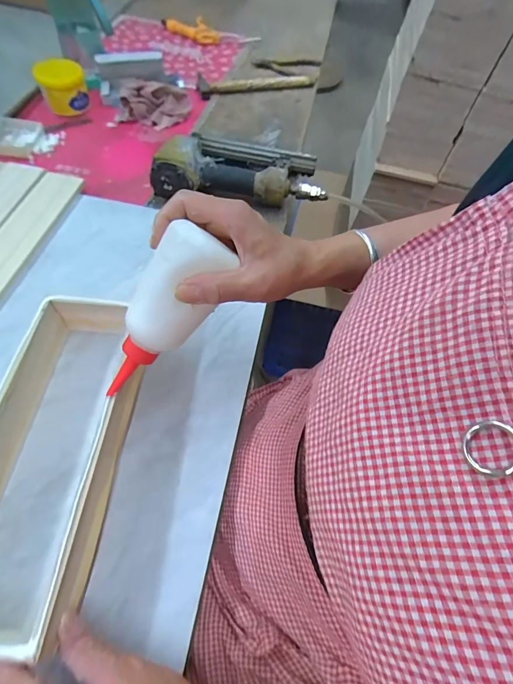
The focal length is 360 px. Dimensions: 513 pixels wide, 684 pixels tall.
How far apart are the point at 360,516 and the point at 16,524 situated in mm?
298

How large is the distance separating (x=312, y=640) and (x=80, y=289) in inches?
16.65

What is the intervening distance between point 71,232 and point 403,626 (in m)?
0.527

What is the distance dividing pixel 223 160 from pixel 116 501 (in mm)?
501

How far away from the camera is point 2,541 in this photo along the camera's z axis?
29.5cm

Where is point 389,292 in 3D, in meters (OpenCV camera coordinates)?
(0.073, -0.027, 0.196)

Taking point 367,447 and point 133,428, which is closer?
point 367,447

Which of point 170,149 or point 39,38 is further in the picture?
point 39,38

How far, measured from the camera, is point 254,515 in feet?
1.075

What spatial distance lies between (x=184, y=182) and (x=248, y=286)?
12.42 inches

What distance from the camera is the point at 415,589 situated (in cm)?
13.1

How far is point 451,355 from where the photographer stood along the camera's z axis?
149 mm

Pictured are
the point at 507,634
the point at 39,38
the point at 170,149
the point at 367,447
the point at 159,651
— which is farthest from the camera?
the point at 39,38

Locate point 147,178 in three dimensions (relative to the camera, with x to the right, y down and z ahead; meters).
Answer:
(-0.170, -0.255, 0.558)

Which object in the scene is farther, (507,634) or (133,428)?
(133,428)

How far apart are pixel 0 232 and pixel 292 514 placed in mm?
490

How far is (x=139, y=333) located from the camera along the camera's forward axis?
28.3 centimetres

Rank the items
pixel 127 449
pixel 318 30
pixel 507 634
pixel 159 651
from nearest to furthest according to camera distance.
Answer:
pixel 507 634 → pixel 159 651 → pixel 127 449 → pixel 318 30

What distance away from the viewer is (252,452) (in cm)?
36.5

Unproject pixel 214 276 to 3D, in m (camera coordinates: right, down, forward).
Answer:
(-0.031, -0.048, 0.264)

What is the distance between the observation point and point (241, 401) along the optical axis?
0.376 m

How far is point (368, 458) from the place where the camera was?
0.516ft

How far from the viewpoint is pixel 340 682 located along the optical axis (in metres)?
0.256
